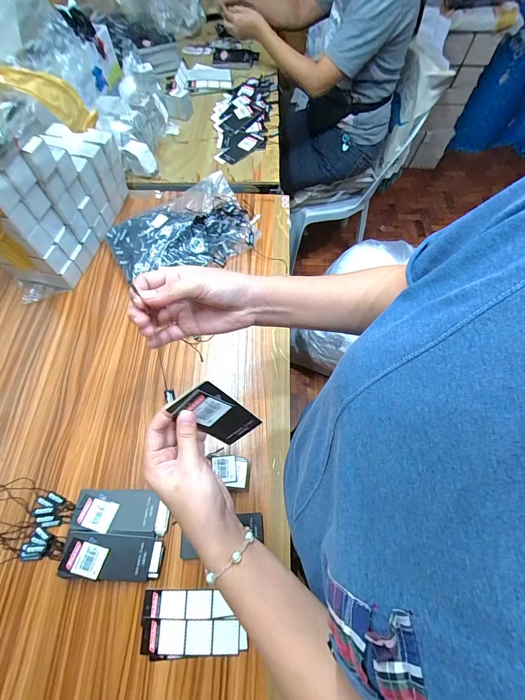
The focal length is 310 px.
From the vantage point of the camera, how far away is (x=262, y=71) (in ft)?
3.121

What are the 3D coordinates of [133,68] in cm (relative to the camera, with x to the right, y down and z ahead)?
(-27.7, -60.4, 67.5)

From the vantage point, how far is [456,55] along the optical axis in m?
1.588

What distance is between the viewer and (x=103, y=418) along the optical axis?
1.660 ft

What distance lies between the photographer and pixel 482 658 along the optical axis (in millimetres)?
127

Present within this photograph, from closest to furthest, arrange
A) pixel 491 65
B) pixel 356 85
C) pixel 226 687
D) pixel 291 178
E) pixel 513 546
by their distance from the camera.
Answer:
pixel 513 546
pixel 226 687
pixel 356 85
pixel 291 178
pixel 491 65

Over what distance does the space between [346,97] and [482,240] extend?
43.61 inches

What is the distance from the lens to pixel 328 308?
13.52 inches

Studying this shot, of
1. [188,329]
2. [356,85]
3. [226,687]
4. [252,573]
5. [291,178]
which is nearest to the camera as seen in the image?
[252,573]

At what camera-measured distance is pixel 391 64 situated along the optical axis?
2.981 feet

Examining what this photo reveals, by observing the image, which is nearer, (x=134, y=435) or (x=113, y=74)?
(x=134, y=435)

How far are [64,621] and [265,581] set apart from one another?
326 mm

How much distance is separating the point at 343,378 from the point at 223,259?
46.5cm

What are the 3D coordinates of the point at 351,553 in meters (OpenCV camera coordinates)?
(0.054, 0.123, 0.189)

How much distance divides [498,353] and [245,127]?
2.859 ft

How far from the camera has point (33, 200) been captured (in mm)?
485

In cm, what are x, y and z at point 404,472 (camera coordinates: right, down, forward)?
(8.4, 7.2, 18.6)

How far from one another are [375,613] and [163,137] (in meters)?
0.938

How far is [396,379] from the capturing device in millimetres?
205

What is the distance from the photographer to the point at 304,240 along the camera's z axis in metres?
1.913

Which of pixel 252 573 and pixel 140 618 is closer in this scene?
pixel 252 573

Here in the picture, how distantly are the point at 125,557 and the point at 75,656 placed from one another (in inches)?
4.70
